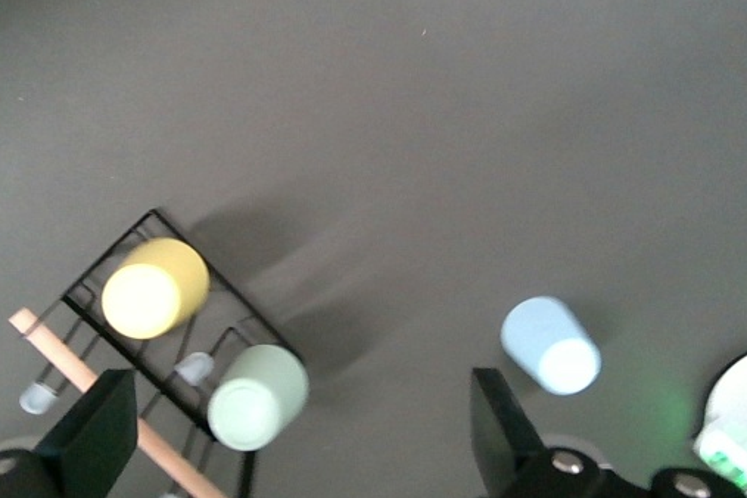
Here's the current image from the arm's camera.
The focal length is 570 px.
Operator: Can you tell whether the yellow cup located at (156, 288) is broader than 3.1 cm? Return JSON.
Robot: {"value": true}
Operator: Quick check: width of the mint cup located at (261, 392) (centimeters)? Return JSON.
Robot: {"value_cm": 6.3}
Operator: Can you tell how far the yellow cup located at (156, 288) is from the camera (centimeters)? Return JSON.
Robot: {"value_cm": 42.9}
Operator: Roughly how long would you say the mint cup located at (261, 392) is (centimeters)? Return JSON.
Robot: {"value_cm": 9.8}
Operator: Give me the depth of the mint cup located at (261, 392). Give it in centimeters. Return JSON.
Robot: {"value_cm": 44.2}
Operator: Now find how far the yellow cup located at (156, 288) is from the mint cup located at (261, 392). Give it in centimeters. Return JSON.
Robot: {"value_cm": 11.5}
